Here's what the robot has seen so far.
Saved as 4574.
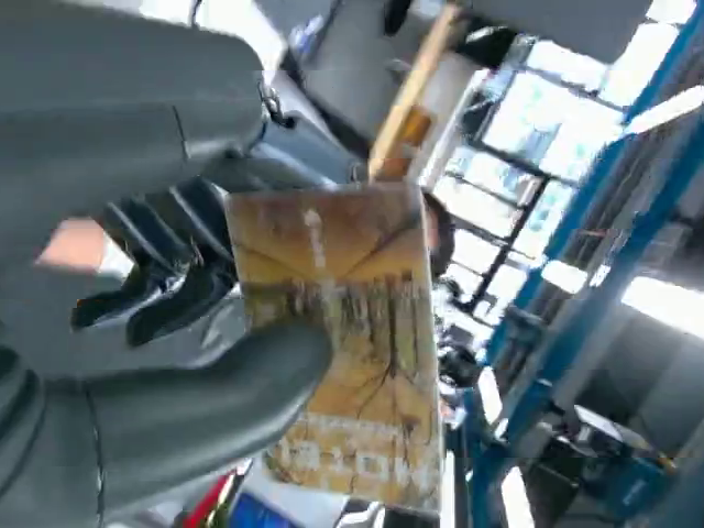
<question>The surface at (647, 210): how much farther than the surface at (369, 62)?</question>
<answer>approximately 0.73 metres</answer>
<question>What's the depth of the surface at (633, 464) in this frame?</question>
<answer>approximately 1.66 metres</answer>
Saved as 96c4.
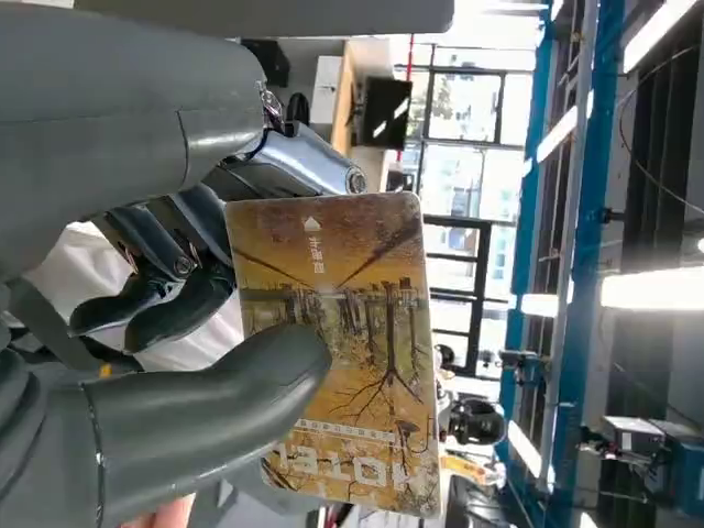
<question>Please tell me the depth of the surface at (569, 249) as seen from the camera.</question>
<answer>approximately 3.17 metres</answer>
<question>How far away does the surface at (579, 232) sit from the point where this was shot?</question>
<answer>approximately 3.15 metres</answer>
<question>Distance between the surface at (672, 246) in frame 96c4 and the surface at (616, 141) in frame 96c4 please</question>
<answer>approximately 1.00 metres</answer>
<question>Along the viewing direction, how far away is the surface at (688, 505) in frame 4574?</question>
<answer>approximately 1.71 metres</answer>
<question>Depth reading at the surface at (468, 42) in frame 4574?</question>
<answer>approximately 2.27 metres</answer>
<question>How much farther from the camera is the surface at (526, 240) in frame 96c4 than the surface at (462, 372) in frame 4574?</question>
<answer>2.61 metres</answer>
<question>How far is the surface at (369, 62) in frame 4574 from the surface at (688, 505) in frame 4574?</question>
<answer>approximately 2.20 metres</answer>
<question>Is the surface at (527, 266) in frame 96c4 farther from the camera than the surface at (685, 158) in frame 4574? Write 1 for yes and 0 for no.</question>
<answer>1</answer>
